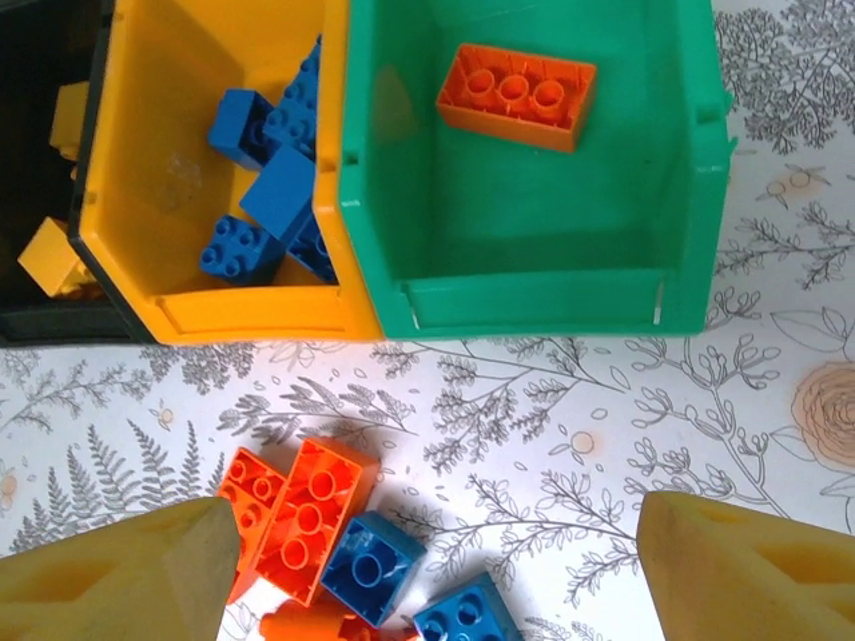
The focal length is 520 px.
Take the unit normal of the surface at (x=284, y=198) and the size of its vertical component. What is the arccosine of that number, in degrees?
2
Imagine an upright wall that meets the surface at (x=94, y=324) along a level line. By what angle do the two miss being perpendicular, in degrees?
47
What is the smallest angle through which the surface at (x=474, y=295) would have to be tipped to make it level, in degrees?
43
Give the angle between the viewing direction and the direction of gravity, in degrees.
21
